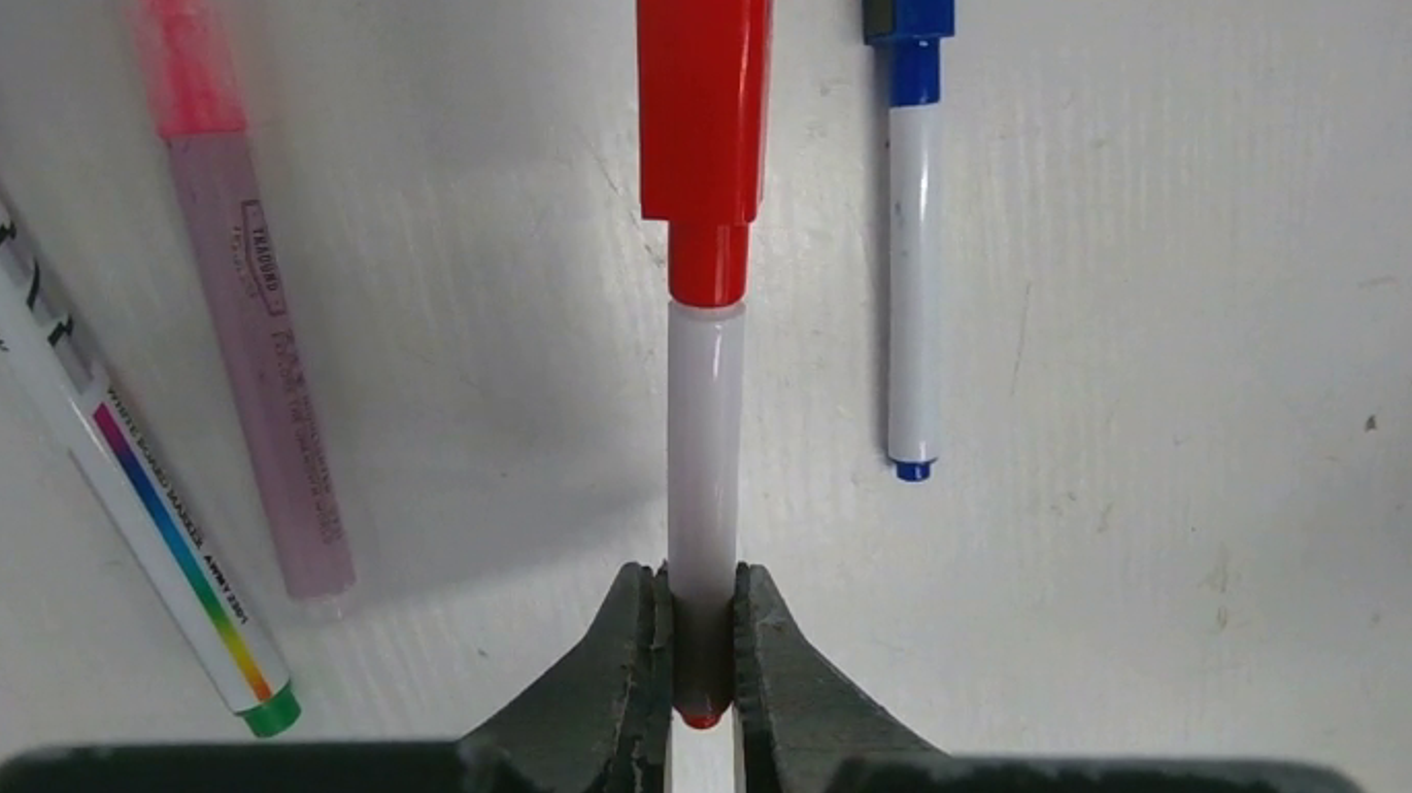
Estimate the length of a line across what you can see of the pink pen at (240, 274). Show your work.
True size ≈ 1.1 cm
Opposite edges: (201, 286), (276, 265)
Apparent size = √((276 − 201)² + (286 − 265)²) = 78 px
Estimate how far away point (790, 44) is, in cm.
15.3
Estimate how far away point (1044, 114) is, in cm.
17.0
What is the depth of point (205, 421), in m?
0.15
